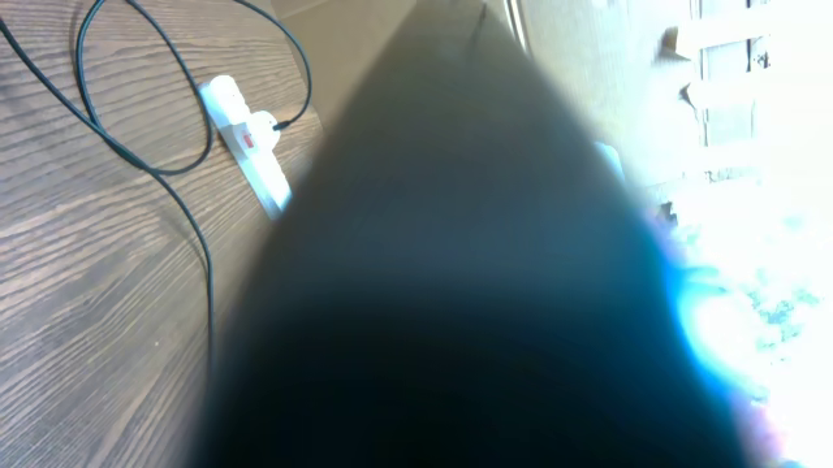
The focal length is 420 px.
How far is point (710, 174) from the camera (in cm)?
86.2
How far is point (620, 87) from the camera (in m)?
0.818
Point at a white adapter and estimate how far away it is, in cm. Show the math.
Pixel: (250, 135)
Edges: (218, 76), (290, 198)
Apparent size = √((290 − 218)² + (198 − 76)²) = 142 px
Actual size ≈ 18.8 cm
Depth = focal length × actual size / apparent size = 420 × 18.8 / 142 = 55.6 cm
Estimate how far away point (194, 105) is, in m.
0.518
